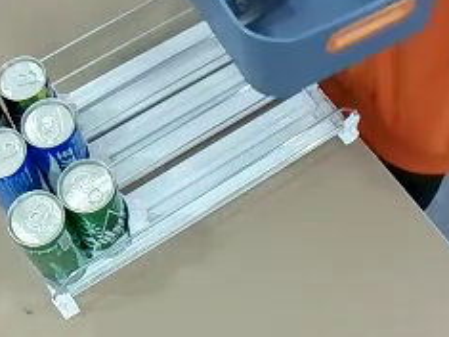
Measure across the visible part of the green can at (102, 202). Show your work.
Actual size ≈ 5.1 cm
Edge pixels: (69, 218), (121, 194)
Apparent size = √((121 − 69)² + (218 − 194)²) = 57 px
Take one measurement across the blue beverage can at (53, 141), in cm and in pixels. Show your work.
Actual size ≈ 5.1 cm
Edge pixels: (28, 151), (80, 132)
Apparent size = √((80 − 28)² + (151 − 132)²) = 55 px
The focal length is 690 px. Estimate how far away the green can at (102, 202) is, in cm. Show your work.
Depth = focal length × actual size / apparent size = 690 × 5.1 / 57 = 61.7 cm
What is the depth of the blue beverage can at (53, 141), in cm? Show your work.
Depth = focal length × actual size / apparent size = 690 × 5.1 / 55 = 64.0 cm
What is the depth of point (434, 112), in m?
0.685
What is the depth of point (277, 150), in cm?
75.5
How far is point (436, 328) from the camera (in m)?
0.671
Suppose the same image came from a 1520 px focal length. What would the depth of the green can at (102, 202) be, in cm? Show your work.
Depth = focal length × actual size / apparent size = 1520 × 5.1 / 57 = 136.0 cm
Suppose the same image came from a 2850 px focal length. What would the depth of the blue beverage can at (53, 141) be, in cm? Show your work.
Depth = focal length × actual size / apparent size = 2850 × 5.1 / 55 = 264.3 cm
